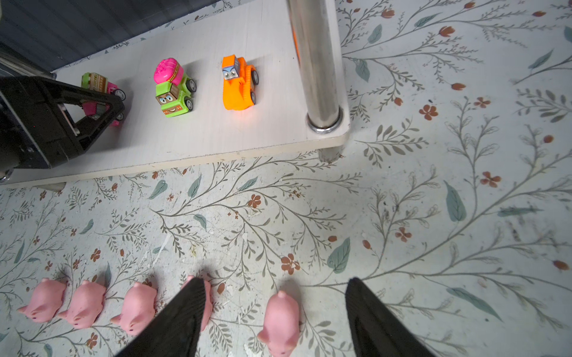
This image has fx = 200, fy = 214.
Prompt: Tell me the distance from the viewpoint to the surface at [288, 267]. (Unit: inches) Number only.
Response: 8.0

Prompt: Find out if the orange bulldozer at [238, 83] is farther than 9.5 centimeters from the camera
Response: yes

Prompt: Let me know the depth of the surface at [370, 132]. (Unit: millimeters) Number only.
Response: 222

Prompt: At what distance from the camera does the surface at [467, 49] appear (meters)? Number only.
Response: 0.219

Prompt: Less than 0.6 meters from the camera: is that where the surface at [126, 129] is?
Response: yes

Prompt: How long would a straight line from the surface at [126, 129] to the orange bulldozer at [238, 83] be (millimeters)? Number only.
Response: 164

